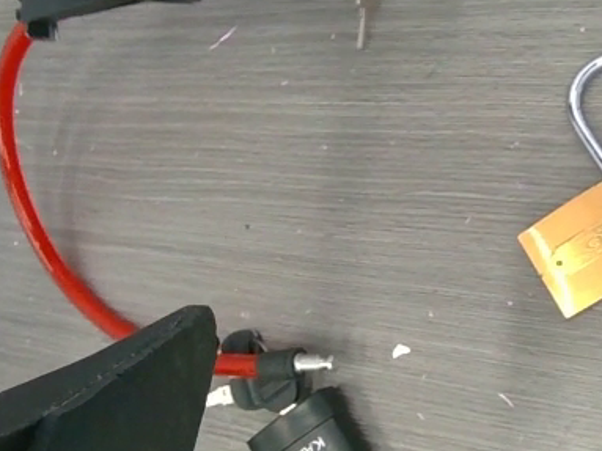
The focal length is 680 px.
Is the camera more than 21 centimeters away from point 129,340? nope
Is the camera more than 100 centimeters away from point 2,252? nope
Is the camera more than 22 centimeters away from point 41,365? yep
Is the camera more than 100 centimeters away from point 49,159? nope
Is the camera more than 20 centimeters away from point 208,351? nope
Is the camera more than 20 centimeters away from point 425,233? yep
